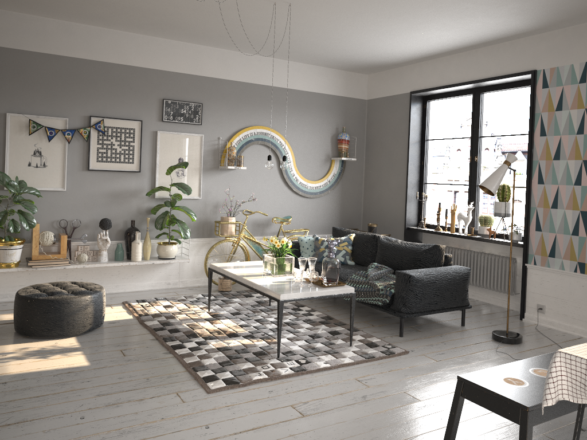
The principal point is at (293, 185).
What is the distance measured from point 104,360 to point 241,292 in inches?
93.7

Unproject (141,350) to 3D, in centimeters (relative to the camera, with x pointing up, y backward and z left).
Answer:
(-130, -398, 119)

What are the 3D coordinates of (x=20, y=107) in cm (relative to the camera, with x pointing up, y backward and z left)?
(81, -529, 285)

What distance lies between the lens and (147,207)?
19.7ft

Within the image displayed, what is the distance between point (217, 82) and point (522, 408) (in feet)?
17.0

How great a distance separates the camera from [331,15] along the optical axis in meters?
4.95

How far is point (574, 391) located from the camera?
1.88 metres

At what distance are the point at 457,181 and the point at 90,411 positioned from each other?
45.0 metres

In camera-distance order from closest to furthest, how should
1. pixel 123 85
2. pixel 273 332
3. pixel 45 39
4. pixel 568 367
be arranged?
pixel 568 367 → pixel 273 332 → pixel 45 39 → pixel 123 85

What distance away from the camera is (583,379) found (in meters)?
1.84

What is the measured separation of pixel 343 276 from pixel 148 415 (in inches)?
112

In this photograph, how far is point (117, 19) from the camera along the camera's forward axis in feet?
17.5

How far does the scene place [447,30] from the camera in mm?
5269

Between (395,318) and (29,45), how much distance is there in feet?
15.6

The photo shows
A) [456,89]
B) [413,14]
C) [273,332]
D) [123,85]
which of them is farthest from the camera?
[456,89]

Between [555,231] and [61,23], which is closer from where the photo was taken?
[555,231]

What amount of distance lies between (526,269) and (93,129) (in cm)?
492

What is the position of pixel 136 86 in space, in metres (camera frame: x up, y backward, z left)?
(1.15, -5.90, 1.83)

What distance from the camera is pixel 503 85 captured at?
5.87 meters

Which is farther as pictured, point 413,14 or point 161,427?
point 413,14

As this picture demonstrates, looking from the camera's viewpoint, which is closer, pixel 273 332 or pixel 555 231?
pixel 273 332

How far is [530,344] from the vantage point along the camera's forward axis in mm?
4524

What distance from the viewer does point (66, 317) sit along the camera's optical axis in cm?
416
